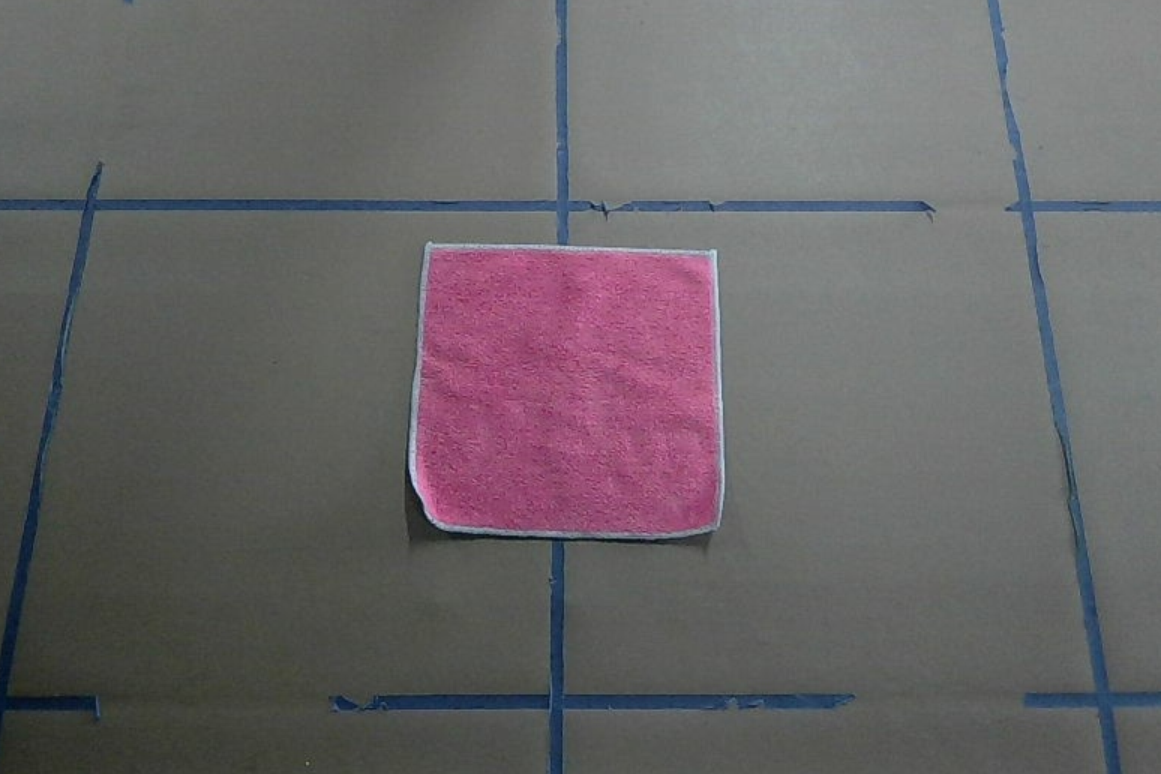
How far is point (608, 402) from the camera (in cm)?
83.0
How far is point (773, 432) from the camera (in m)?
0.829
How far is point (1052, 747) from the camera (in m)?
0.746
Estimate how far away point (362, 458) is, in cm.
82.0
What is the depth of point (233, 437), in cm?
82.2
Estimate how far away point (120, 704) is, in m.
0.754
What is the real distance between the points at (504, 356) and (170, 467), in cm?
27.3
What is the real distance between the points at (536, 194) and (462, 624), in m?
0.360
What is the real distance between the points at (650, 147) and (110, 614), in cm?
56.8
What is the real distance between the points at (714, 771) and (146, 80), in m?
0.746
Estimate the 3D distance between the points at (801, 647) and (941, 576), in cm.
12.1
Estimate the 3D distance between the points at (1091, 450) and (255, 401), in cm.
66.0
